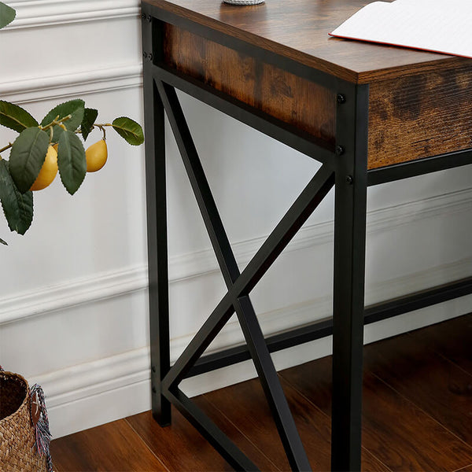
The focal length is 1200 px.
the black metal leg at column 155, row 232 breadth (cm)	3
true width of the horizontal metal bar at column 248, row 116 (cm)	3
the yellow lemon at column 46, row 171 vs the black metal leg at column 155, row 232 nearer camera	yellow lemon
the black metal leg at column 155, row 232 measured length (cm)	75
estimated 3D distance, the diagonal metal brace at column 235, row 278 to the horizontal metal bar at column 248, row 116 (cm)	32
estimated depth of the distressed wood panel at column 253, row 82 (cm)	186
